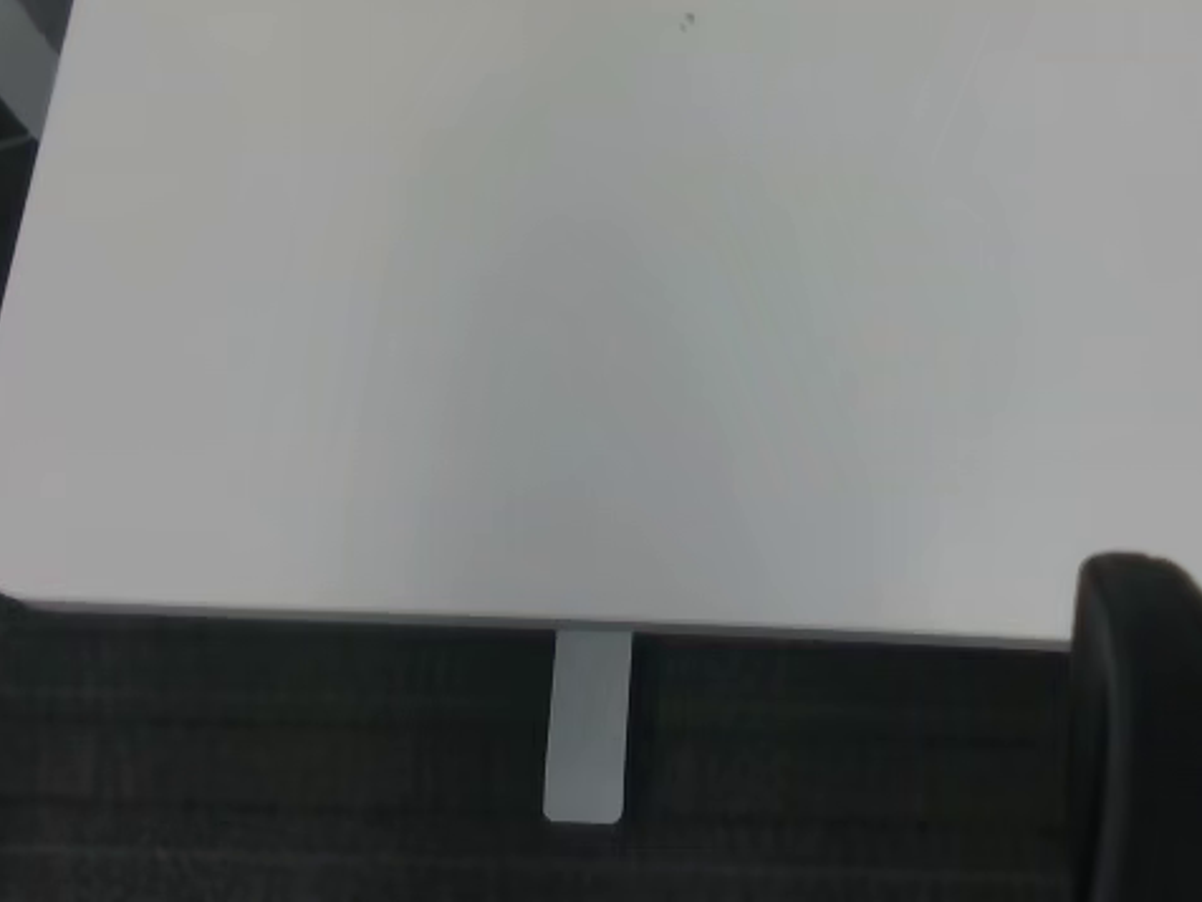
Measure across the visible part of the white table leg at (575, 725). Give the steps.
Real span ≈ 6.3 cm
Edges: (548, 724), (623, 729)
Span in the image = √((623 - 548)² + (729 - 724)²) = 75 px
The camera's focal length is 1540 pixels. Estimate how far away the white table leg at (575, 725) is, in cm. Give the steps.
Distance from the camera = focal length · real span / span in the image = 1540 · 6.3 / 75 = 129.4 cm
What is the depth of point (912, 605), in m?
0.471
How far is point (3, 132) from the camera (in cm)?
155.0
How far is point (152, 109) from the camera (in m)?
0.541
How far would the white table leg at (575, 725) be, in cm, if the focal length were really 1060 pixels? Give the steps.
Distance from the camera = focal length · real span / span in the image = 1060 · 6.3 / 75 = 89.0 cm
